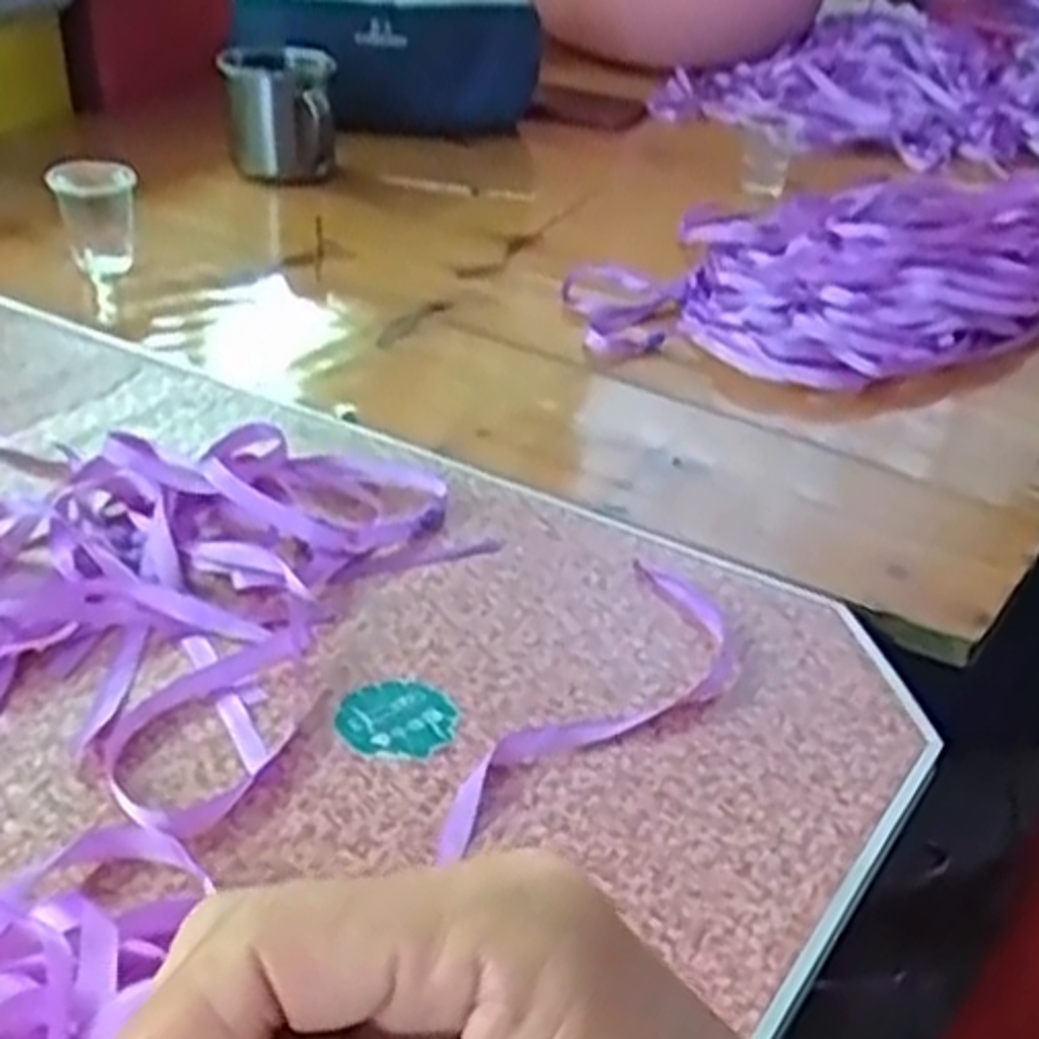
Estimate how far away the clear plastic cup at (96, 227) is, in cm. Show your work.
Endpoints: (93, 159), (94, 280)
Real size ≈ 7.7 cm
Apparent size = sqrt((94 - 93)^2 + (280 - 159)^2) = 121 px
Focal length ≈ 1300 px
Depth = focal length * real size / apparent size = 1300 * 7.7 / 121 = 82.7 cm
